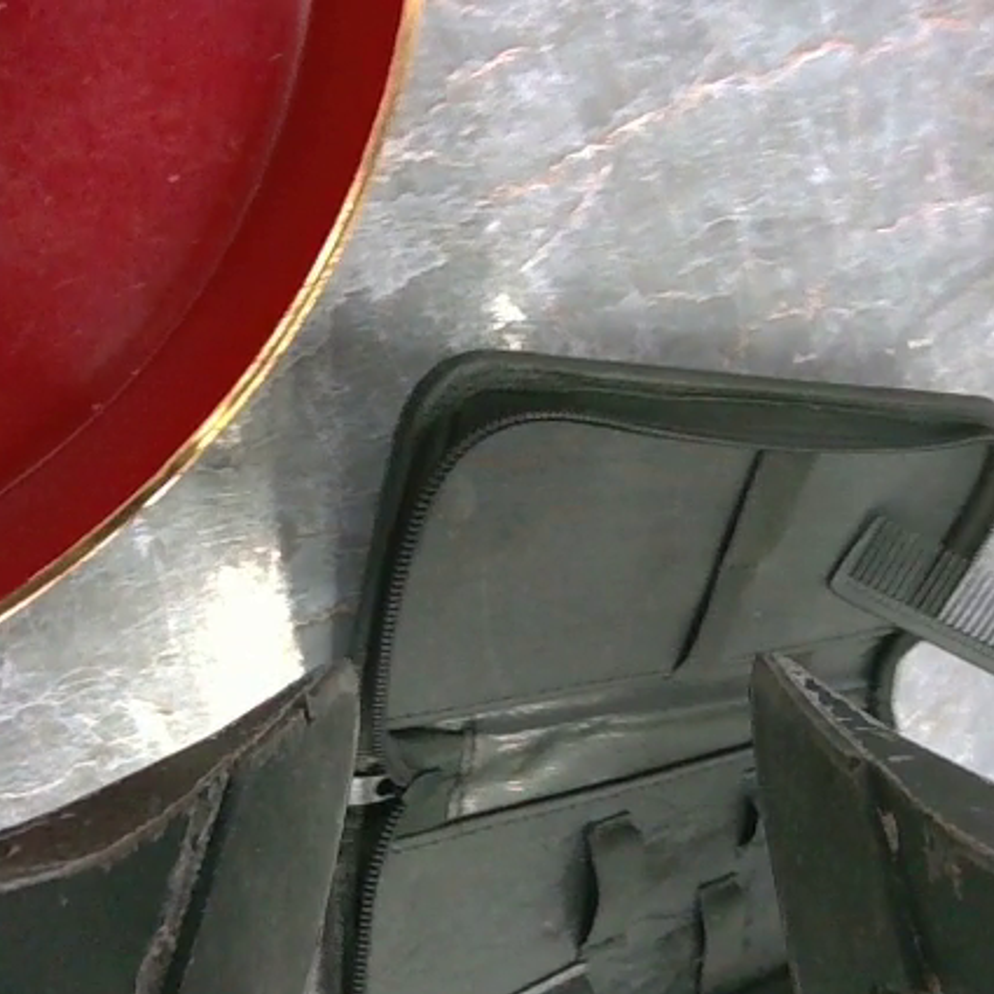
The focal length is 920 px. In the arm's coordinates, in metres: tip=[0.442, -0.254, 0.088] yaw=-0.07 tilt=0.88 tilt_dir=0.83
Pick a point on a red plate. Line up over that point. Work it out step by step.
Red plate: at (73, 199)
Where the gripper would land: (398, 606)
Error right in the image ≈ -0.051 m
Error up in the image ≈ 0.079 m
Image right, in the arm's axes = (cos(yaw), sin(yaw)) = (cos(-0.07), sin(-0.07)) = (0.998, -0.070)
Image up, in the arm's axes = (-sin(yaw), cos(yaw)) = (0.070, 0.998)
Move = error right · image right + error up · image up = -0.051 · (0.998, -0.070) + 0.079 · (0.070, 0.998) = (-0.045, 0.082) m
Target = tip + move = (0.442, -0.254) + (-0.045, 0.082) = (0.397, -0.172) m
Length of the move = √((-0.045)² + 0.082²) = 0.094 m
Lined up already (within 0.02 m)? 0.094 ≥ 0.02, so no
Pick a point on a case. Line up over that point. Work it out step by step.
Case: at (604, 532)
Where the gripper would land: (398, 606)
Error right in the image ≈ 0.055 m
Error up in the image ≈ 0.010 m
Image right, in the arm's axes = (cos(yaw), sin(yaw)) = (cos(-0.07), sin(-0.07)) = (0.998, -0.070)
Image up, in the arm's axes = (-sin(yaw), cos(yaw)) = (0.070, 0.998)
Move = error right · image right + error up · image up = 0.055 · (0.998, -0.070) + 0.010 · (0.070, 0.998) = (0.056, 0.006) m
Target = tip + move = (0.442, -0.254) + (0.056, 0.006) = (0.498, -0.248) m
Length of the move = √(0.056² + 0.006²) = 0.056 m
Lined up already (within 0.02 m)? 0.056 ≥ 0.02, so no
